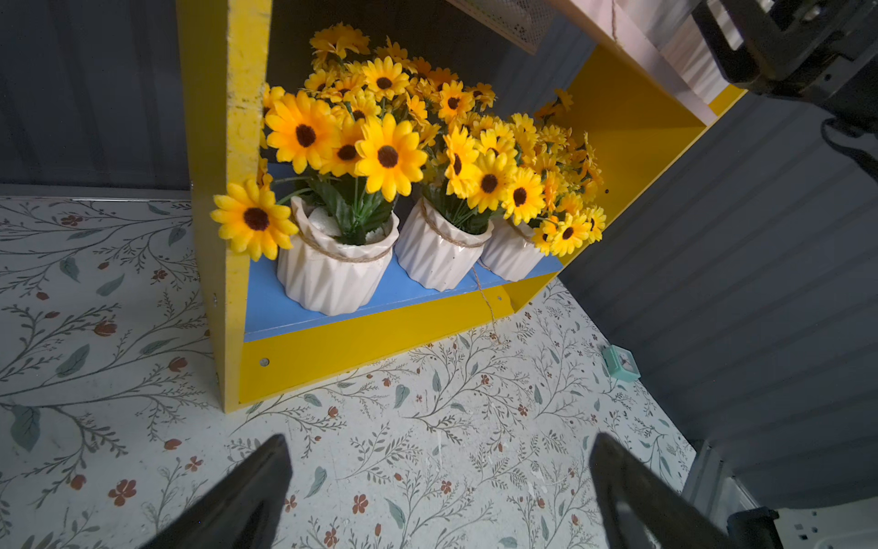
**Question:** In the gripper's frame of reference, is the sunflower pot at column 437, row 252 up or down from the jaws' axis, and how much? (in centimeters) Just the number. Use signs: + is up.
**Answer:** -3.6

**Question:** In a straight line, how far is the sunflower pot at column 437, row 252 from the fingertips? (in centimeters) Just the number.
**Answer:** 23.2

